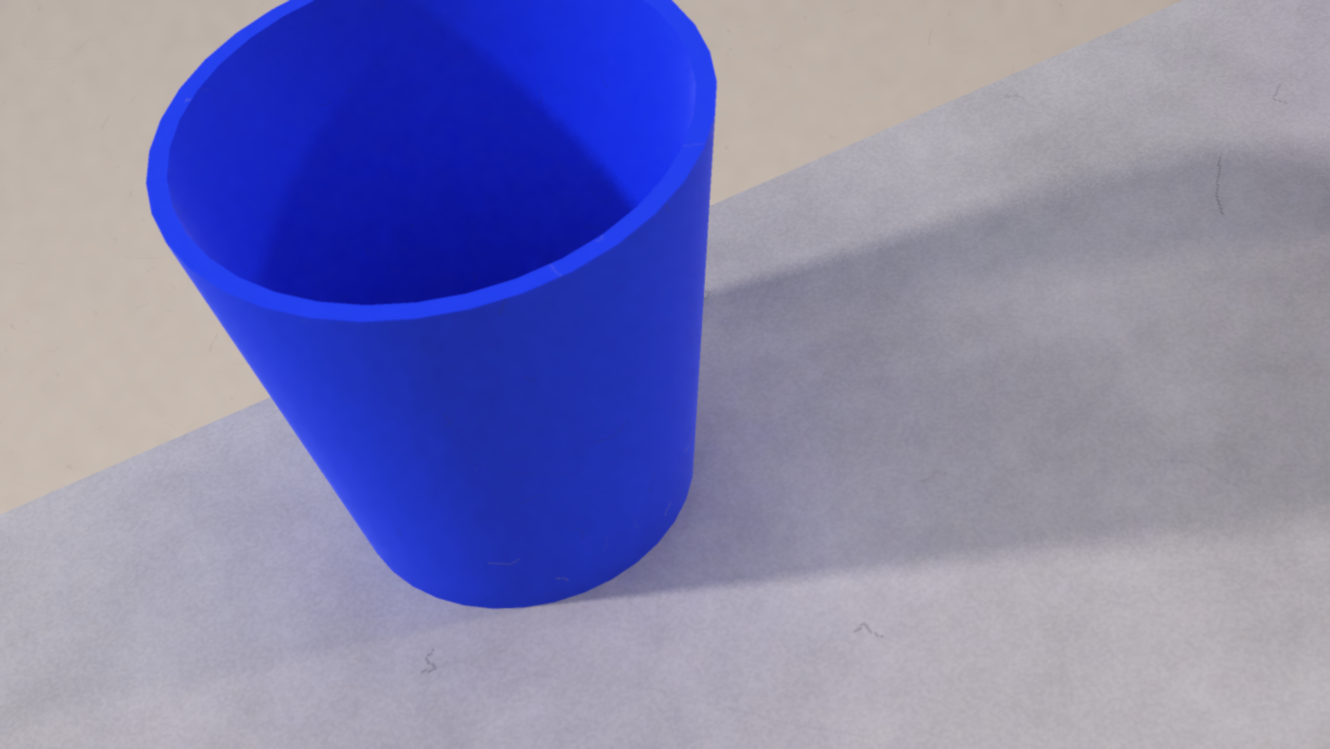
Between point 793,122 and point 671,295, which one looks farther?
point 793,122

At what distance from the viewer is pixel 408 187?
0.329 m

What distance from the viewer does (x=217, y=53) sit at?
29.9 cm

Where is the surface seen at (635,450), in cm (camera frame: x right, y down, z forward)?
(-0.4, 1.1, 29.6)

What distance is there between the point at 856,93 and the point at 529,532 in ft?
3.751

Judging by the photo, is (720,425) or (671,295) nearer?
(671,295)

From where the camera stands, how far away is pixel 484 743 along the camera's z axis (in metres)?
0.300

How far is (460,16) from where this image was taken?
12.33 inches

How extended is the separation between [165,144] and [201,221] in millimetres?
12

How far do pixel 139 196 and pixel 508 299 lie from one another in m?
1.238

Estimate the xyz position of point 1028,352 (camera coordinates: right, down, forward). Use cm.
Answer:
(6.3, -0.4, 34.2)

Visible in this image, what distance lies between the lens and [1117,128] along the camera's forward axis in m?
0.379

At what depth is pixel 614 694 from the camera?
0.995 ft

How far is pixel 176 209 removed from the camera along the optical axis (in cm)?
27.6

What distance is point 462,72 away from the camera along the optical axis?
12.56 inches

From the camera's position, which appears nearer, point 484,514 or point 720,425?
point 484,514

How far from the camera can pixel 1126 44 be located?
0.396 meters

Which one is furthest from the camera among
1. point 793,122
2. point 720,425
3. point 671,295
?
point 793,122

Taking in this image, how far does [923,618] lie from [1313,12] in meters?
0.168

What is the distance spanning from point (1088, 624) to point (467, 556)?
0.095 m

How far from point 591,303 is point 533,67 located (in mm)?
68

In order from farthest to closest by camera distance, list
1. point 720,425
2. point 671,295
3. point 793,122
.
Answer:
point 793,122 → point 720,425 → point 671,295

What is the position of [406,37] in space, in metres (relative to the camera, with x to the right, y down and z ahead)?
(-0.041, -0.054, 0.314)
